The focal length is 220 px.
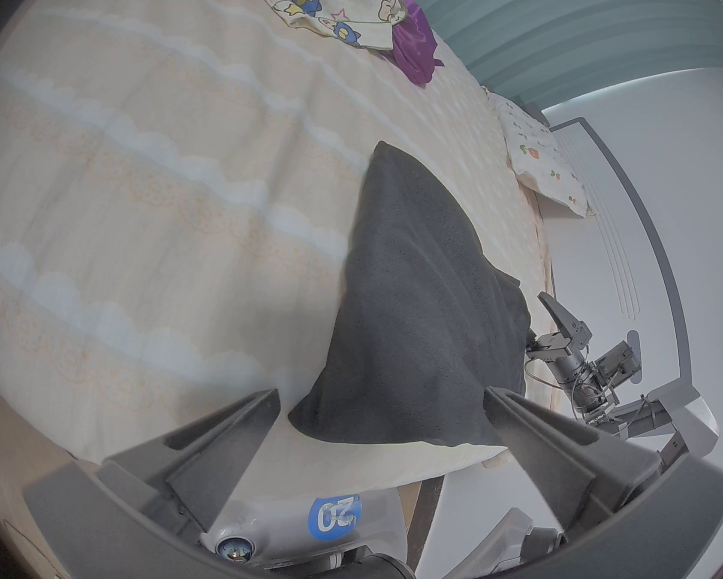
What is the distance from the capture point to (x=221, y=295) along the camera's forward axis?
0.291 feet

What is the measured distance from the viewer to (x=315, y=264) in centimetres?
12.1

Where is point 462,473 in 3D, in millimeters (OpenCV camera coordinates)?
(359, 682, 625)

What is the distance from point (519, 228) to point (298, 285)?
1.855 ft

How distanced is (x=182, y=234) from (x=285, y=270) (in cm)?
5.1

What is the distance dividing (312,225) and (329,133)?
0.08m

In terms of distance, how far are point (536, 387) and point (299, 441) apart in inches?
20.69

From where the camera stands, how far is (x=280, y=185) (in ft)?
0.37

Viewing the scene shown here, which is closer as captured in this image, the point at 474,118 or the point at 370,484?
the point at 370,484

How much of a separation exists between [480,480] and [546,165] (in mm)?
1136

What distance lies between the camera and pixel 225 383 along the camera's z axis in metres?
0.08

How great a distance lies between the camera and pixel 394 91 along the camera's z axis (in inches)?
8.19

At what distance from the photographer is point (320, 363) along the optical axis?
114 millimetres

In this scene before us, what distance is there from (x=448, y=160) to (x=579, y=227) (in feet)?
2.58

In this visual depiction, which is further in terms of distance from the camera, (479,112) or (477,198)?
(479,112)

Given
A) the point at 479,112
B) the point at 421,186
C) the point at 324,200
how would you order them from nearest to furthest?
the point at 324,200
the point at 421,186
the point at 479,112

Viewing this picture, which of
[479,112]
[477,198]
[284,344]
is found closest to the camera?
[284,344]

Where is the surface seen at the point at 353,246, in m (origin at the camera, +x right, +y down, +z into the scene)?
(-0.005, -0.026, 0.134)

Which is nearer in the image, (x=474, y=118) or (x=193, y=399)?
(x=193, y=399)

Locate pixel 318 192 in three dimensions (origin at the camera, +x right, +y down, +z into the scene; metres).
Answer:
(-0.027, -0.059, 0.128)

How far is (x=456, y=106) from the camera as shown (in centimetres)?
36.0

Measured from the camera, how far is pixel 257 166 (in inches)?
4.16

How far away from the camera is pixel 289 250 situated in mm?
112
